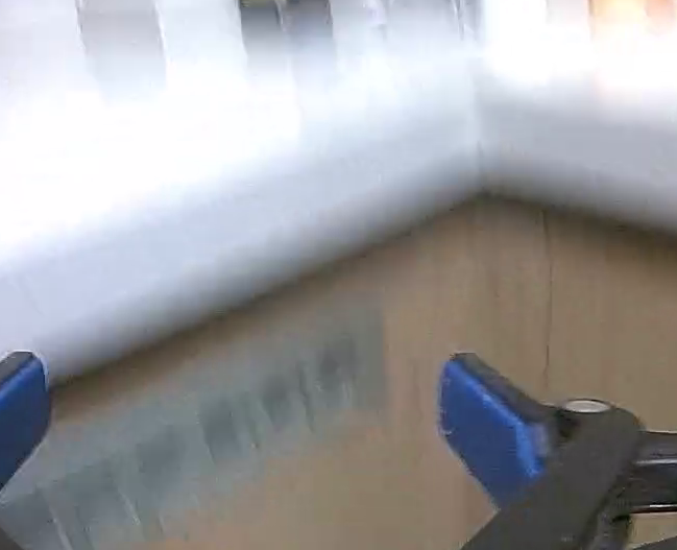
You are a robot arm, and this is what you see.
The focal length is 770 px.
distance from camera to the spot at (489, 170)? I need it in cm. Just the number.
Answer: 44.2
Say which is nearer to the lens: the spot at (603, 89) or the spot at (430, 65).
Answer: spot at (603, 89)
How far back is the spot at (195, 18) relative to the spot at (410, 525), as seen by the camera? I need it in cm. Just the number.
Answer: 17.5
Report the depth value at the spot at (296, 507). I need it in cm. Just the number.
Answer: 48.1
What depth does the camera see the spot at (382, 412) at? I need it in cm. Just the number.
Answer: 50.6
